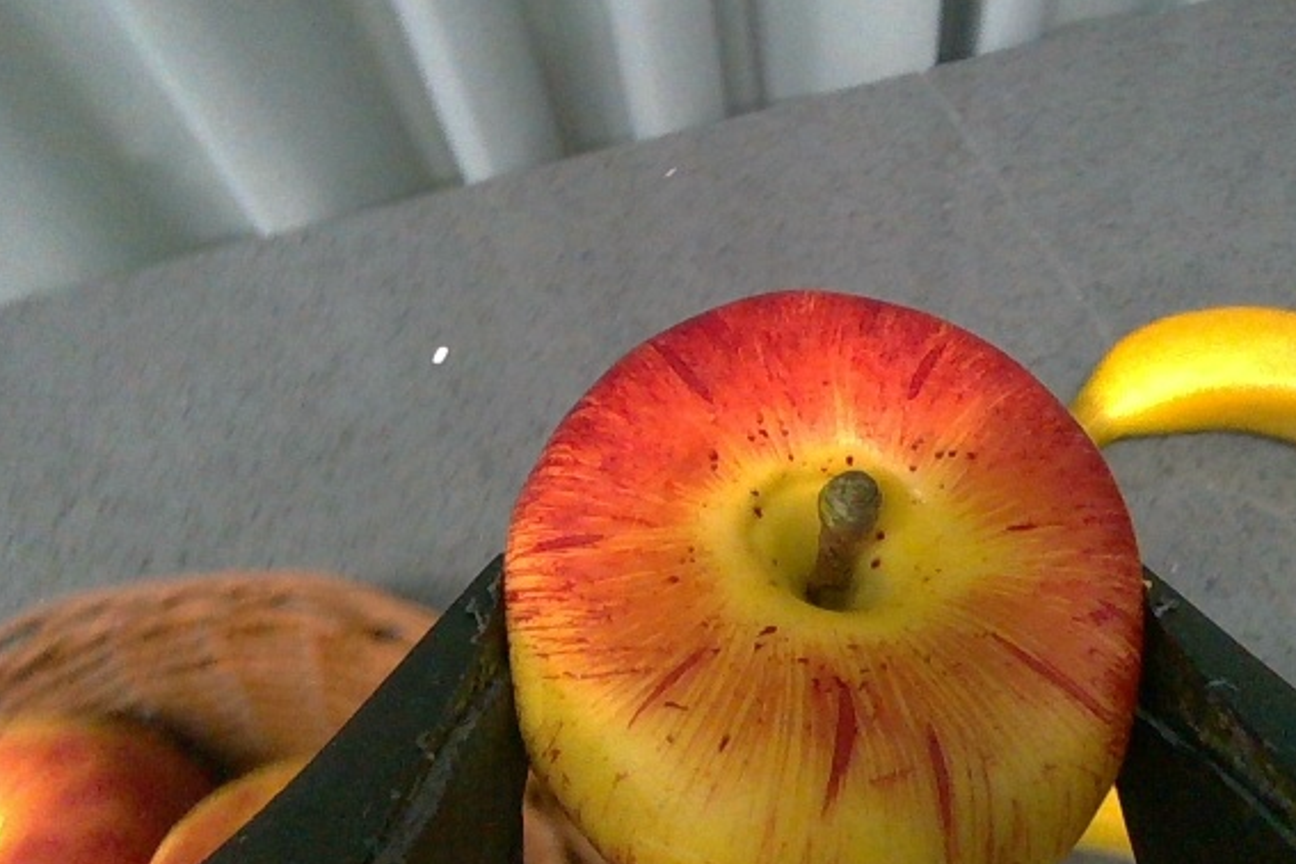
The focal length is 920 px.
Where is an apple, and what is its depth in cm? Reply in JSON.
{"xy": [826, 572], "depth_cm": 8.7}
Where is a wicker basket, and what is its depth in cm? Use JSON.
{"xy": [250, 664], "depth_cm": 22.7}
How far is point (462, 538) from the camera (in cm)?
31.0
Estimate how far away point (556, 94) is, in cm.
44.5
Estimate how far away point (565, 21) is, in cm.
42.5
